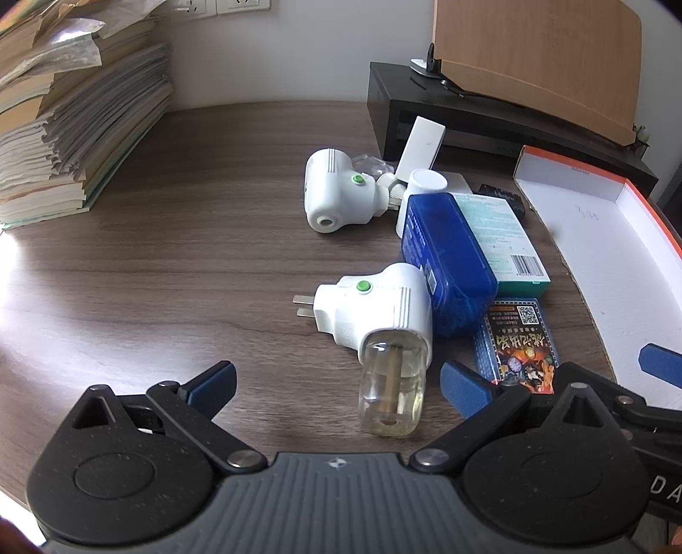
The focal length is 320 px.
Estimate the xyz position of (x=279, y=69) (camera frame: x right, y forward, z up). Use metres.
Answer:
(-0.095, 0.414, 0.356)

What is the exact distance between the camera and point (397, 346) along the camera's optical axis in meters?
0.151

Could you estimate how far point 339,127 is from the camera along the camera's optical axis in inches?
15.12

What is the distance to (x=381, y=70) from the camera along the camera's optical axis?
35.2cm

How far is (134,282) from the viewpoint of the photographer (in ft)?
0.716

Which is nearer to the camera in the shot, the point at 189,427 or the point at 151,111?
the point at 189,427

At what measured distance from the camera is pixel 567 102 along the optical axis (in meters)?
0.293

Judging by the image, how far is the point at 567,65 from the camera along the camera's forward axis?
26.8 centimetres

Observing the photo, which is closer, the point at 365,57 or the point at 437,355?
the point at 437,355

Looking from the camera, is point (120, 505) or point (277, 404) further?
point (277, 404)

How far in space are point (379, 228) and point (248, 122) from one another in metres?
0.276

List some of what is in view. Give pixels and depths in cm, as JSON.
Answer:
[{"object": "white plug-in bottle", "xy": [384, 324], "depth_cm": 14.9}, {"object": "messy tabletop", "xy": [141, 264], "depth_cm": 22.9}]

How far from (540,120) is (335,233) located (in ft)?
1.050

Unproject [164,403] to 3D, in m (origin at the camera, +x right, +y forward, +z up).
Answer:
(-0.051, 0.079, -0.033)

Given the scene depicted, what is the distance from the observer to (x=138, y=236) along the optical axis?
249 millimetres

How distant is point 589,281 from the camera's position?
0.240 m

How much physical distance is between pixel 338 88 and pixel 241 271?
1.278 ft

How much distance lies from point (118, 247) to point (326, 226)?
19.4 centimetres
